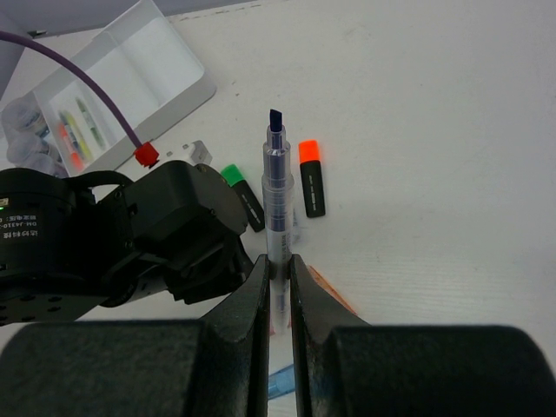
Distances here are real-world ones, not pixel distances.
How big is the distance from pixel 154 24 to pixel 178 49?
4.06 inches

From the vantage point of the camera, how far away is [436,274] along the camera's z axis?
37.1 cm

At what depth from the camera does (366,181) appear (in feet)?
1.416

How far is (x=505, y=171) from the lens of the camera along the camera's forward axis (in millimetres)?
389

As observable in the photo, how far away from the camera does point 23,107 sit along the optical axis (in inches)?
24.17

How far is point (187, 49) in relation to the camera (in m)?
0.559

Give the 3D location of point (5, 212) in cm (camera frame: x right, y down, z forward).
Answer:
(-14.3, -0.1, 17.2)

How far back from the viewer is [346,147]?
0.456 metres

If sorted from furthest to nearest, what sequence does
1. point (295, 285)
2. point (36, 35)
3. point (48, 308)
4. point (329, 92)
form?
1. point (36, 35)
2. point (329, 92)
3. point (48, 308)
4. point (295, 285)

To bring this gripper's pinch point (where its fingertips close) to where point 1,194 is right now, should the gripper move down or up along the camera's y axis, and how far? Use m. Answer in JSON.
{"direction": "up", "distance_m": 0.028}

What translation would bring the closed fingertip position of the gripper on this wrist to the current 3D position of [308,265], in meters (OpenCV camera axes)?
(0.030, 0.044, 0.264)

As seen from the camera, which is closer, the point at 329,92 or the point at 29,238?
the point at 29,238

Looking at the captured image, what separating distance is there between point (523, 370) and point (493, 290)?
1.246 ft

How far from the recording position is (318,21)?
0.550 meters

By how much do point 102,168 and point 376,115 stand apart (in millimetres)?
425

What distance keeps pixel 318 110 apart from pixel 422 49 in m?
0.168

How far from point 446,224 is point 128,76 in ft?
1.941

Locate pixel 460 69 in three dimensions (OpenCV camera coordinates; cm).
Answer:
(23.3, -19.3, 45.0)

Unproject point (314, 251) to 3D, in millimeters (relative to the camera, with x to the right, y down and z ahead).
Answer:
(37, 46, 418)

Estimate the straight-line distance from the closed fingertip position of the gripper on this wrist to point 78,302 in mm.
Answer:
134

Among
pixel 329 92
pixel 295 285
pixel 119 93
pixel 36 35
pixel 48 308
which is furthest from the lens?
pixel 36 35

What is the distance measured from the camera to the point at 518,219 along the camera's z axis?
367 mm

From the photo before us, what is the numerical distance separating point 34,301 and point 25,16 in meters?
0.886

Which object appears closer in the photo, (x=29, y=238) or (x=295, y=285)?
(x=295, y=285)

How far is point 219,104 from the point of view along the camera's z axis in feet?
1.790

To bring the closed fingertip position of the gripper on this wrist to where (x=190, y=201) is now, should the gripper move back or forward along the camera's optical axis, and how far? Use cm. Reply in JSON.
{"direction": "forward", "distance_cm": 4.7}

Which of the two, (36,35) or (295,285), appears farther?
(36,35)
